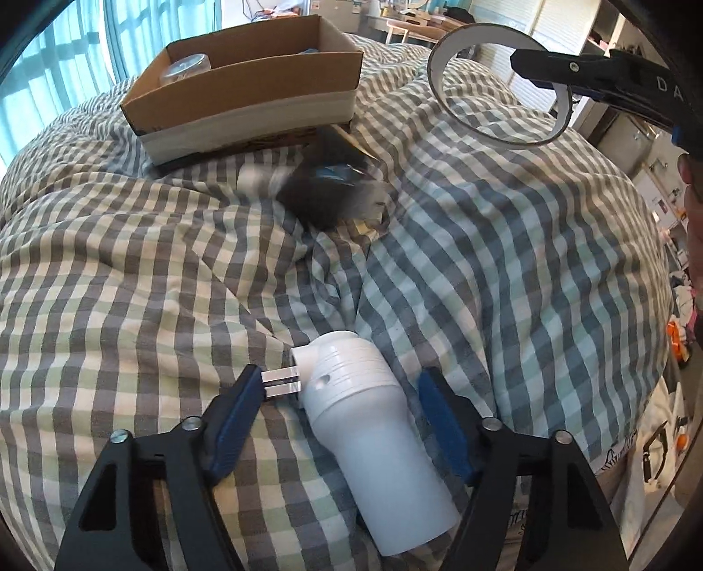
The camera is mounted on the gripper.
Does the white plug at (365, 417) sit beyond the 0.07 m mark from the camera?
yes
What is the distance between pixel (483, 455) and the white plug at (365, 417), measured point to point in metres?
0.044 m
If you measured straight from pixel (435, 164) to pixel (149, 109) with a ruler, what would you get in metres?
0.243 m
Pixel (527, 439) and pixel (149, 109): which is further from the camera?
pixel (149, 109)
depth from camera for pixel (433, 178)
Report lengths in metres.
0.168 m
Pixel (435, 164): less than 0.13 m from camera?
no
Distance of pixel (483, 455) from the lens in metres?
0.061 m
